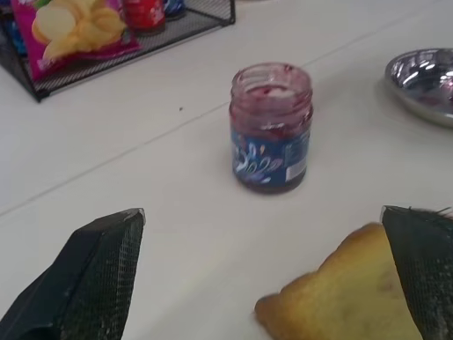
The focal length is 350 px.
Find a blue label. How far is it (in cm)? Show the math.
Pixel: (272, 164)
Edge pixels: (232, 157), (305, 158)
Size in the image = sqrt((305 - 232)**2 + (158 - 157)**2) = 73 px
Actual size ~ 5.2 cm
Distance from the camera = focal length * actual size / size in the image = 350 * 5.2 / 73 = 24.9 cm
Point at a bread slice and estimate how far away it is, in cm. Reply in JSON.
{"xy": [339, 321], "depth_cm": 16.5}
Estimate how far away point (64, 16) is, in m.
0.366
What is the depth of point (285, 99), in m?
0.212
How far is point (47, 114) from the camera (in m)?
0.353
